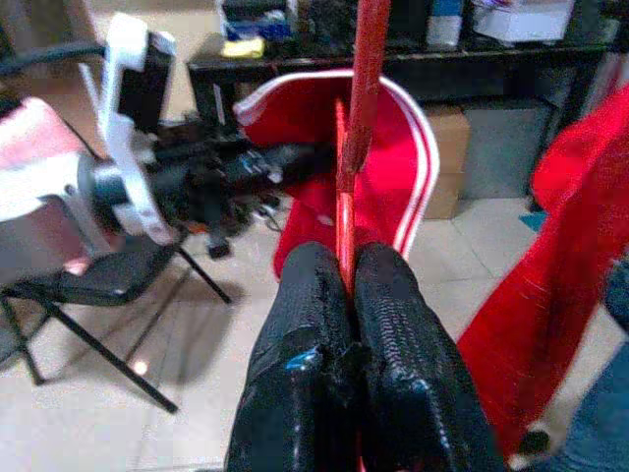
[INFO] the point at column 419, row 197 camera distance (millimetres): 171
[INFO] farther from viewpoint the point at column 164, row 396 vs the point at column 372, row 304: point at column 164, row 396
[INFO] the point at column 308, row 156 depth value (millimetres): 212
[INFO] farther one between the point at column 344, row 255 and the point at column 32, row 242: point at column 32, row 242
[INFO] estimated 3D distance, the point at column 368, row 251 to the point at column 372, row 304 (millimetres): 20
[INFO] real distance the point at column 32, row 242 to the point at column 164, row 396 (millimetres): 928
